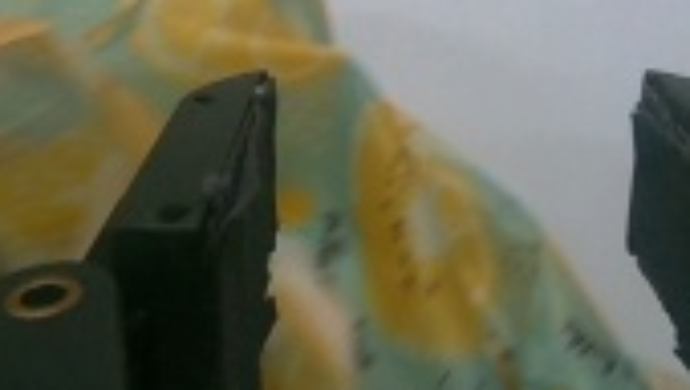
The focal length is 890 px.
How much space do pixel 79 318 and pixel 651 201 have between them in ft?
0.203

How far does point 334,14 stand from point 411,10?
30 mm

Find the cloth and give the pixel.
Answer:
[436,257]

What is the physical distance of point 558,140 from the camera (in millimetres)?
275

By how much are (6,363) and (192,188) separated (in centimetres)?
2.1

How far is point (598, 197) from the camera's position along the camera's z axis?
0.854 ft

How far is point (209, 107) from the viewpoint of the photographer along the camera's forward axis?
92mm

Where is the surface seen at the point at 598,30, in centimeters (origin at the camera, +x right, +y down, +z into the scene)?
(8.8, -5.7, 29.8)

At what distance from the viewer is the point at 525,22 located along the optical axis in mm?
309

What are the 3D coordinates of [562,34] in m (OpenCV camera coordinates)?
(0.076, -0.056, 0.301)

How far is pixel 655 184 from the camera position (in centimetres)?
9.5

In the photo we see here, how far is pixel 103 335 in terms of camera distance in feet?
0.210

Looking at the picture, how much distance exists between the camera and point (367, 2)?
336 mm

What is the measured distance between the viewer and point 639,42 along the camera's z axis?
0.953ft
